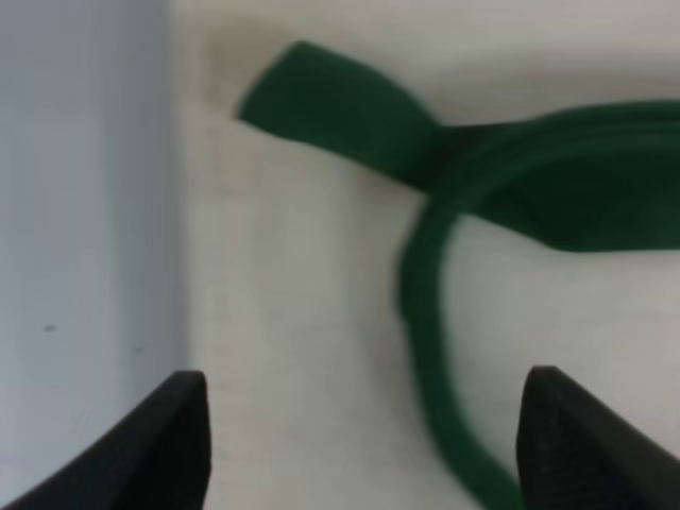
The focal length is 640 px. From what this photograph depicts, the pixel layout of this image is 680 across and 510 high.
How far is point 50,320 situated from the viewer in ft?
0.879

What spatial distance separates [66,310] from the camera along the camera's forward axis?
0.267 m

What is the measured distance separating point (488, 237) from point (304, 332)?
0.269ft

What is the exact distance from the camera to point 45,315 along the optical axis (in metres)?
0.268

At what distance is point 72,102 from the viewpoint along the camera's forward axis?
0.836ft

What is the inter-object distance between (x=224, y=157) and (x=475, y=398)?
138 millimetres

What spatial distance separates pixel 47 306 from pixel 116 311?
2.8cm

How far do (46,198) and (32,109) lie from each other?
0.035m

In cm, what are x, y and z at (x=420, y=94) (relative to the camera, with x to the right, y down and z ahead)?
(3.1, -6.0, 24.6)

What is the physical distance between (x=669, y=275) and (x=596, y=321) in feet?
0.103

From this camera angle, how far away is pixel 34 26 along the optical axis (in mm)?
251

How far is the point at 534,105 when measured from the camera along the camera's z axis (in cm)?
24.4

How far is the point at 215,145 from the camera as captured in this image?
255 millimetres

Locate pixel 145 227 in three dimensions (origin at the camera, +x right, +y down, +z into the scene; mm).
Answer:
(-78, -9, 261)

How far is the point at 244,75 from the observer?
250mm

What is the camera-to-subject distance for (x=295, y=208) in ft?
0.837

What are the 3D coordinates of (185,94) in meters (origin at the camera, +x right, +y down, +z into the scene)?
(-0.060, -0.061, 0.253)

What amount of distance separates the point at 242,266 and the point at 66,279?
7.3 cm
